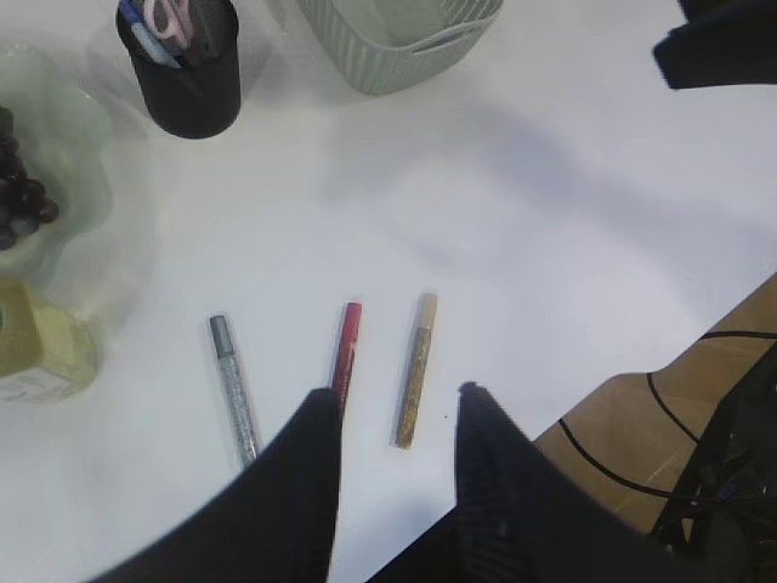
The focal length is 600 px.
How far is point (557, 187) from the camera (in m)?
0.583
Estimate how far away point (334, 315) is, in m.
0.502
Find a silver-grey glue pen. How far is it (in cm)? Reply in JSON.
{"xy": [236, 395], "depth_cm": 46.0}
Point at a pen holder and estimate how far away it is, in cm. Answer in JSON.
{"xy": [192, 102], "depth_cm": 46.7}
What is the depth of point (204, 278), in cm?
48.9
